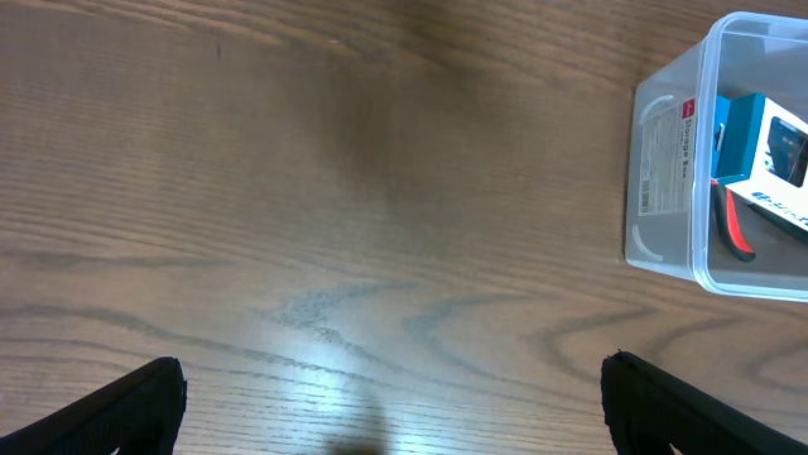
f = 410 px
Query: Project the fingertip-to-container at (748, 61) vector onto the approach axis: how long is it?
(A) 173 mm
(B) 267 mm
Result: (B) 267 mm
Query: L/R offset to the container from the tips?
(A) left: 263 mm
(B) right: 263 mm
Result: (B) right: 263 mm
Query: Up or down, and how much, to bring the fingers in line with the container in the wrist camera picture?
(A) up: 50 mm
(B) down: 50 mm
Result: (A) up: 50 mm
